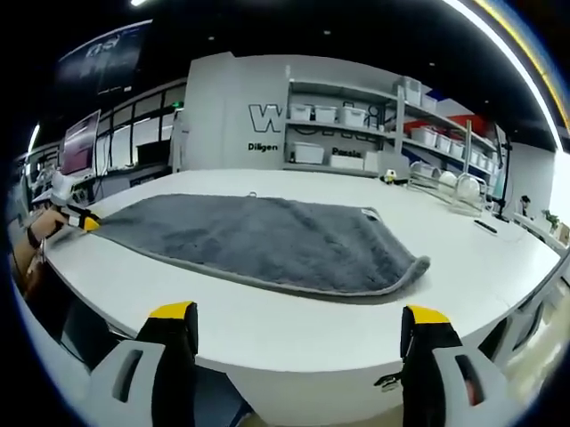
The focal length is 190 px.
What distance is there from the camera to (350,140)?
8.639 ft

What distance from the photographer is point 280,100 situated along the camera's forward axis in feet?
7.97

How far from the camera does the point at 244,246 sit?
26.9 centimetres

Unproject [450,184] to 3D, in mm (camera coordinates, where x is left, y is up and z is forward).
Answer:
(-668, 159, 596)

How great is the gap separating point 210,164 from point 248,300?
2.98 metres

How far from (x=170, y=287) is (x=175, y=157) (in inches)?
110.61

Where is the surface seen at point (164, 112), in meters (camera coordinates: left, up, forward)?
(2.726, 2.294, 2.772)

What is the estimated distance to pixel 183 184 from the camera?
72.7 cm

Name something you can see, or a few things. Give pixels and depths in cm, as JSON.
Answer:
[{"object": "towel", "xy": [266, 236], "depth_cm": 30.3}, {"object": "dish rack", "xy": [450, 190], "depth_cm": 60.3}]

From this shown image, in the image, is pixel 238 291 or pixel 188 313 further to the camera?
pixel 238 291

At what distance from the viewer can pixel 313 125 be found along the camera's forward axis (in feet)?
8.06

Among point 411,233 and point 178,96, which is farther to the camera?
point 178,96

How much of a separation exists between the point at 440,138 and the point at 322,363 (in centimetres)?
320.3

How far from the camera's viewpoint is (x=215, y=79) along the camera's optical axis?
216.5 centimetres

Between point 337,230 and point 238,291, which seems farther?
point 337,230

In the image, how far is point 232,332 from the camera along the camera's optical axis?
0.453 feet

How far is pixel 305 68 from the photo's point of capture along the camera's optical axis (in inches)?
87.40

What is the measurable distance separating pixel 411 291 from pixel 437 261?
0.394 ft
